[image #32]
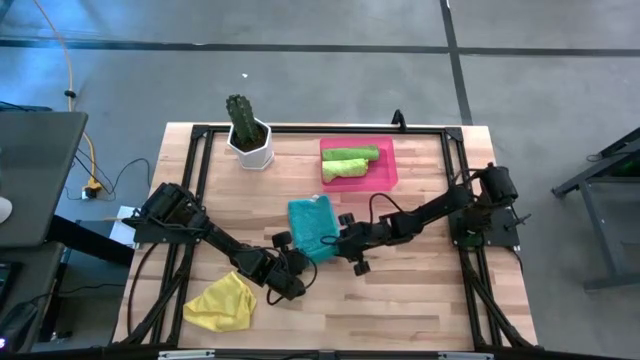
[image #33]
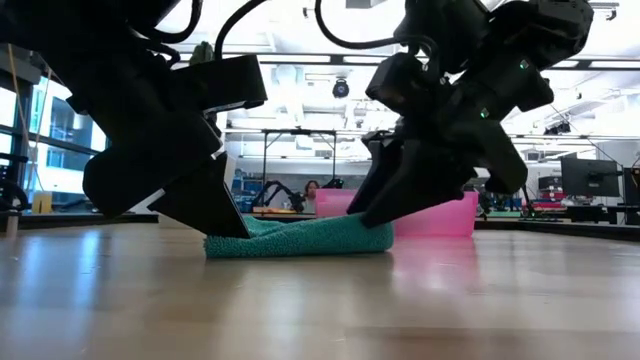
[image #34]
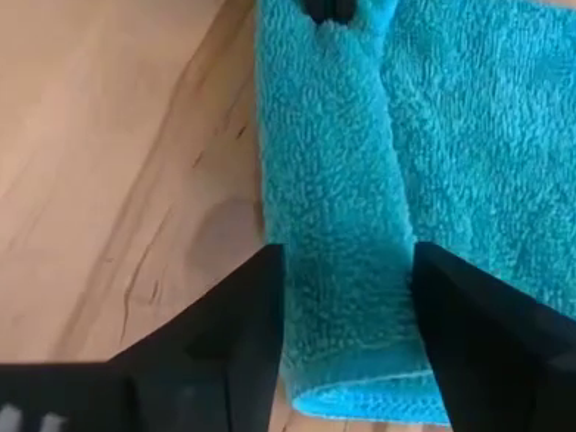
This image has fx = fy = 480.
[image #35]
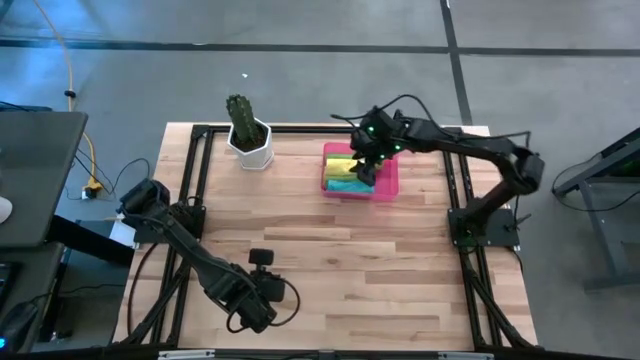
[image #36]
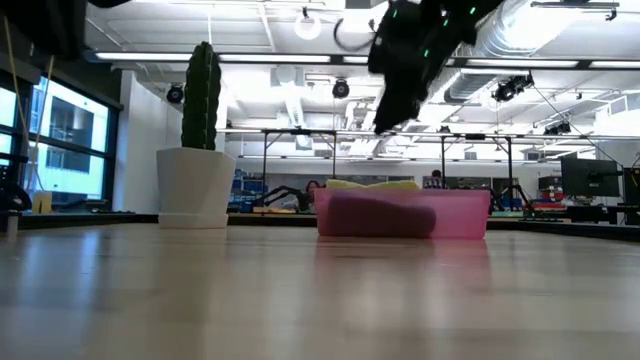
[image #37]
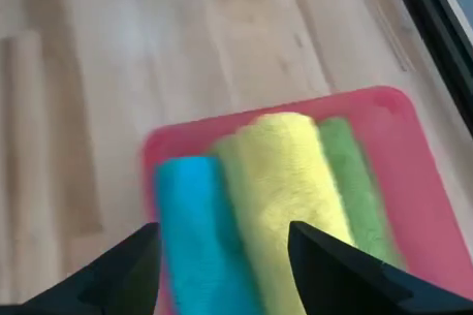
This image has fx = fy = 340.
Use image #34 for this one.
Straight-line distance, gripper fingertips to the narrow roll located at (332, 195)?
roughly 1.9 cm
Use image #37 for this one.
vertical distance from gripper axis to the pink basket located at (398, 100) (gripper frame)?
Nudge it 1.9 cm up.
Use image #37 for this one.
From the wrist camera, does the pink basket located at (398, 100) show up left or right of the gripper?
Going by the photo, right.
